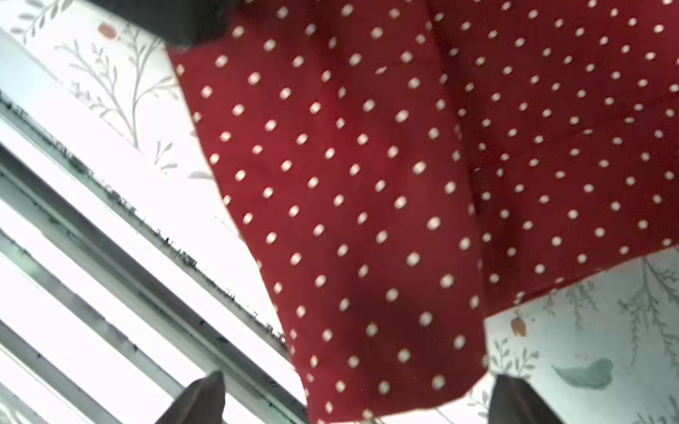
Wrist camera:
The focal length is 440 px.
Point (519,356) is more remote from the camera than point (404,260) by 44 mm.
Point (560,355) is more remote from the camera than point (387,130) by 42 mm.
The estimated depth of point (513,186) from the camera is 201 mm.
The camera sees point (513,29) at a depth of 195 mm.
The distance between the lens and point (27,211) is 215 mm.
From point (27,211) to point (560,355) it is 257 mm.
